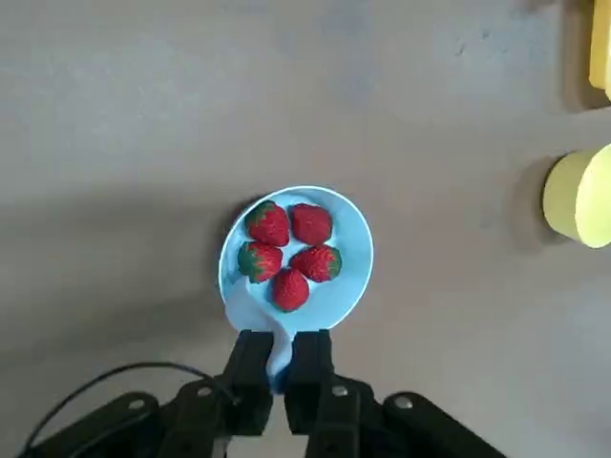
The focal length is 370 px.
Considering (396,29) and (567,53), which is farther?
(567,53)

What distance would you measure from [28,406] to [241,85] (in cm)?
27.3

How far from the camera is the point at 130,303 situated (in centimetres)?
26.9

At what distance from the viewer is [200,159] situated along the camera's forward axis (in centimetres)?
26.9

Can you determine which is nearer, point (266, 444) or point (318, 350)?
point (318, 350)

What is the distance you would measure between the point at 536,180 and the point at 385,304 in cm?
24.0

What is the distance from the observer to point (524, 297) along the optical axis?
1.538ft

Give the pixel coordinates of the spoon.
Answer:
(250, 310)

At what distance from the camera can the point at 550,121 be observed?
0.42m

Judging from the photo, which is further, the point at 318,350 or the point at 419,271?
the point at 419,271

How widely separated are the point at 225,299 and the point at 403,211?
0.19 meters

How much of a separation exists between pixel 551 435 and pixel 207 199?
64.2 centimetres

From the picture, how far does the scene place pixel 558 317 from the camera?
1.678 ft

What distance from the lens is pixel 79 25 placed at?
22.4 centimetres

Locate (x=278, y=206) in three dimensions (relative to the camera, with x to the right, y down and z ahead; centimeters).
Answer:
(-2.2, -1.9, 26.9)

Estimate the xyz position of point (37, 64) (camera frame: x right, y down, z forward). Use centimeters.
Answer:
(-16.2, -10.1, 21.9)

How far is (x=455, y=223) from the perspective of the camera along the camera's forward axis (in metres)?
0.39

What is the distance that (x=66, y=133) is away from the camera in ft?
0.76
